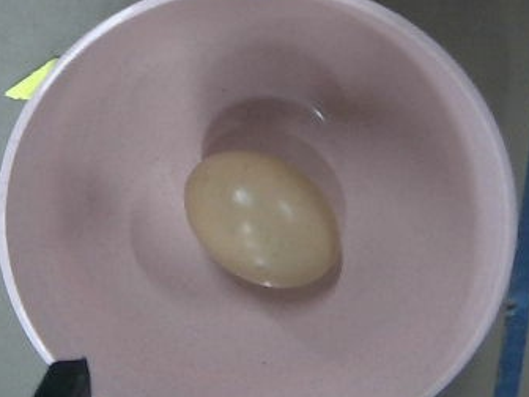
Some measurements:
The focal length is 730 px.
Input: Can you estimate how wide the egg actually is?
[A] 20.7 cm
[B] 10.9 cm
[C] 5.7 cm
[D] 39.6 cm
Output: [C]
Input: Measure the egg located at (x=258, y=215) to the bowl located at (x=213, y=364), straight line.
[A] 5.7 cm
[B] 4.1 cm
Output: [A]
